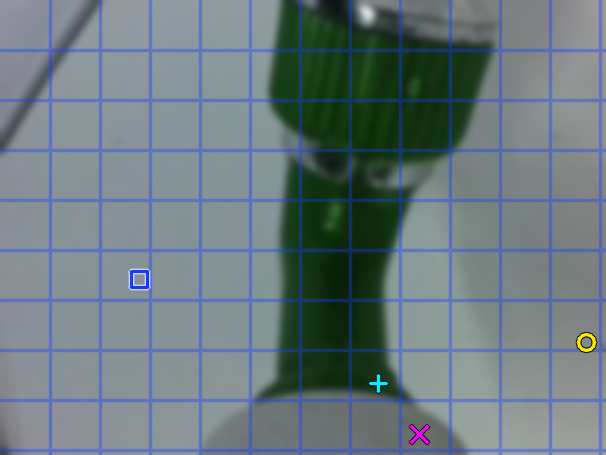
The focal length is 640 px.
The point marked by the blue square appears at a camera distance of 32.3 centimeters.
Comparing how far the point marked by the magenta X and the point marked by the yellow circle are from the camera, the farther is the point marked by the yellow circle.
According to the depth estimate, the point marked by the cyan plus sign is 10.2 centimeters from the camera.
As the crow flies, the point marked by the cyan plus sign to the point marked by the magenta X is 1.9 centimeters.
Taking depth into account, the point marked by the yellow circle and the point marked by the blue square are 22.9 centimeters apart.
